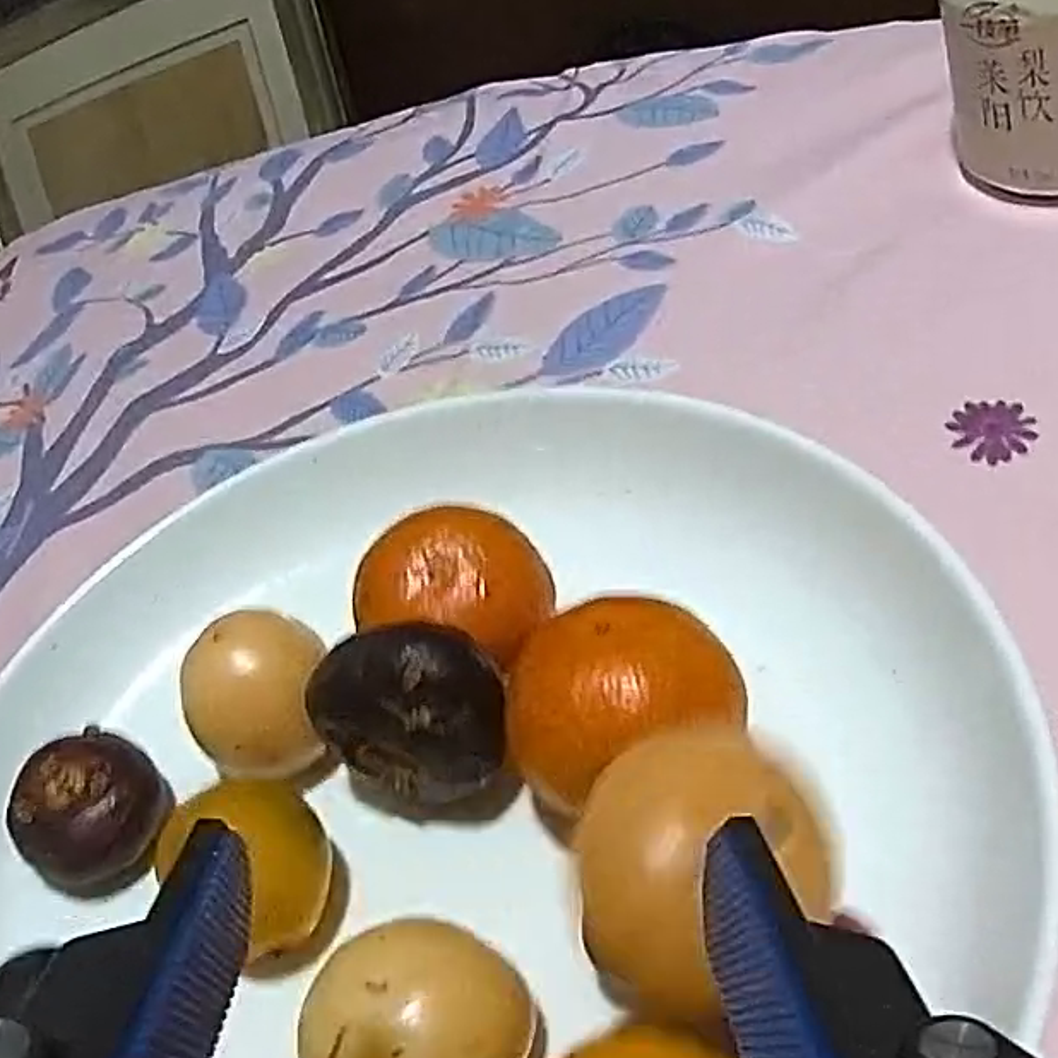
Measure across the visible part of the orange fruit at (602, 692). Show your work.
Real size ~ 4.4 cm
Edge pixels: (508, 745), (711, 633)
Apparent size = sqrt((711 - 508)**2 + (745 - 633)**2) = 232 px
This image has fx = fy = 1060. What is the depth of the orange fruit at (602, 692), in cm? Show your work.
Distance from the camera = focal length * real size / apparent size = 1060 * 4.4 / 232 = 20.1 cm
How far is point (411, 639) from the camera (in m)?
0.205
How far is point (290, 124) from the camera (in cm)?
122.9
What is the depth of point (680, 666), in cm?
19.0
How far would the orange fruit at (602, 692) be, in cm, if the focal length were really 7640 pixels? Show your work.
Distance from the camera = focal length * real size / apparent size = 7640 * 4.4 / 232 = 144.9 cm
